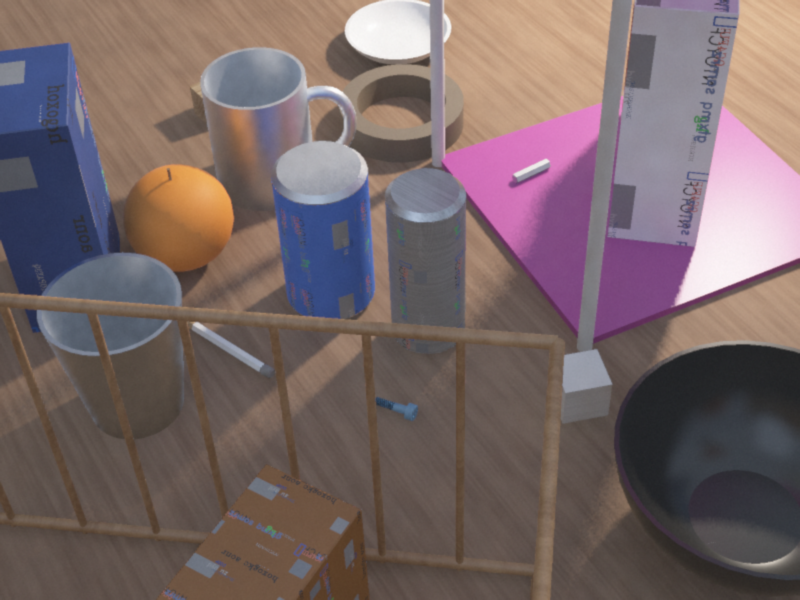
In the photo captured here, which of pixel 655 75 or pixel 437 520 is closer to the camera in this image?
pixel 437 520

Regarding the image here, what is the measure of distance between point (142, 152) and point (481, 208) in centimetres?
29.7

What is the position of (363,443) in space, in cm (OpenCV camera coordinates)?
(-2.4, 9.6, 84.7)

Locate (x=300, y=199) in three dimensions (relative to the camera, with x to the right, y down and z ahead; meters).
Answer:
(-0.066, -0.067, 0.842)

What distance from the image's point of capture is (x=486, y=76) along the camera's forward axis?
1134 mm

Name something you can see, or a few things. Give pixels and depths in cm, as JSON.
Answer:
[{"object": "pencil", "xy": [232, 349], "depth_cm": 90.1}, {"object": "bowl", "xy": [393, 31], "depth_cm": 118.1}]

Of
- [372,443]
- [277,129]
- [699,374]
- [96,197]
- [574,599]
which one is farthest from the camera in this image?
[277,129]

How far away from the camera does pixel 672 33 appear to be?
833mm

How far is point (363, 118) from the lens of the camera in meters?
1.057

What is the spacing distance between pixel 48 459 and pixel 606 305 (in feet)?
1.333

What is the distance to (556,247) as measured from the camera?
96.5 cm

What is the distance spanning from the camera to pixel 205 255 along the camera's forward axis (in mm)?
938

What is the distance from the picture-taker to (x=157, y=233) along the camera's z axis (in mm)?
918

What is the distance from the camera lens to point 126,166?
3.479 ft

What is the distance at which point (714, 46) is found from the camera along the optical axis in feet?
2.735

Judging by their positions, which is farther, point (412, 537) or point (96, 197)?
point (96, 197)

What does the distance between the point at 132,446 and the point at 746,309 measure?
0.458 metres

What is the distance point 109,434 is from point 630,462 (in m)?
0.348
